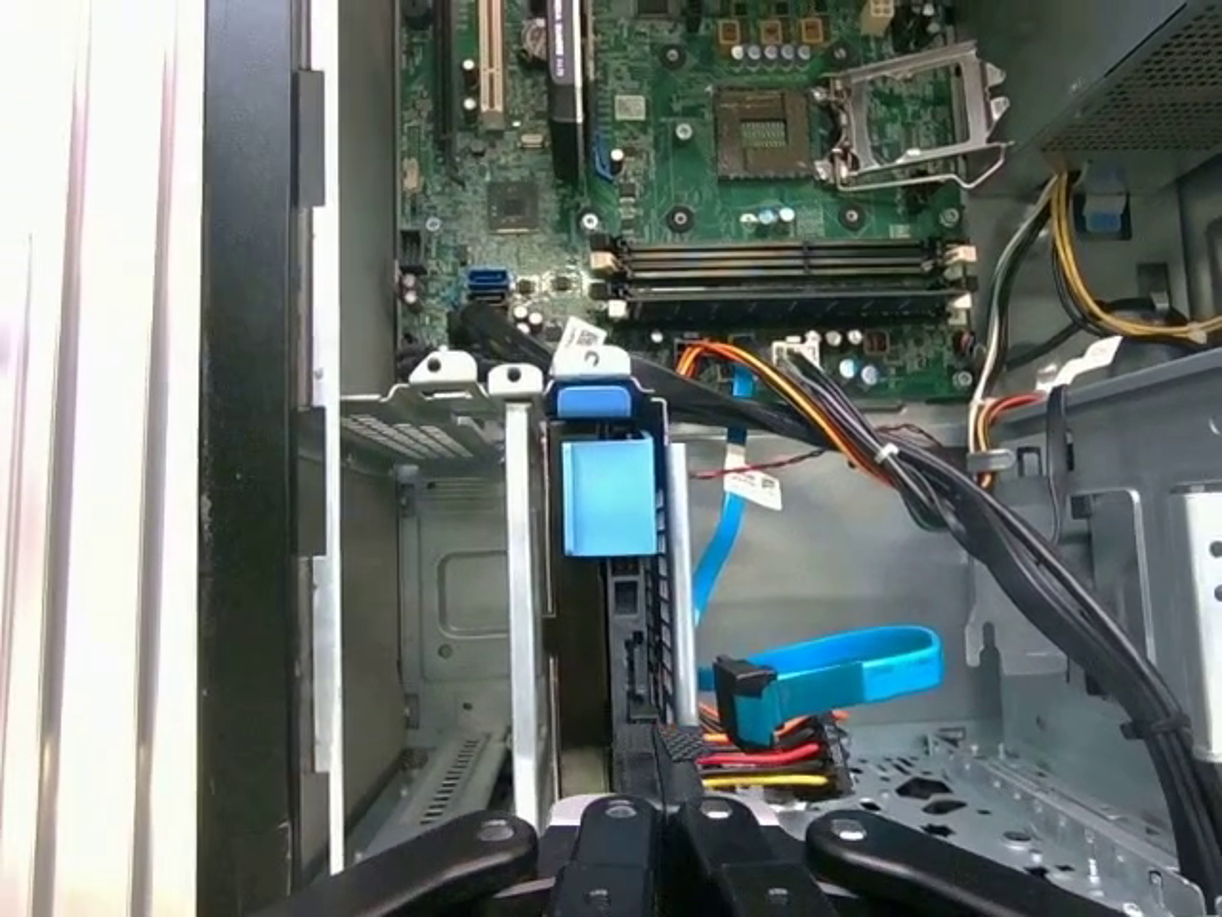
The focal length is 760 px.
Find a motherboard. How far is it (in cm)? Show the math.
Pixel: (638, 170)
Opposite edges: (401, 201), (961, 201)
Span in the image = 961 - 401 = 560 px
Real span ≈ 24.3 cm
Distance from the camera = focal length × real span / span in the image = 760 × 24.3 / 560 = 33.0 cm
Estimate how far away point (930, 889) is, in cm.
10.4
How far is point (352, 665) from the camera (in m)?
0.243
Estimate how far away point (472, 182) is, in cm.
32.8
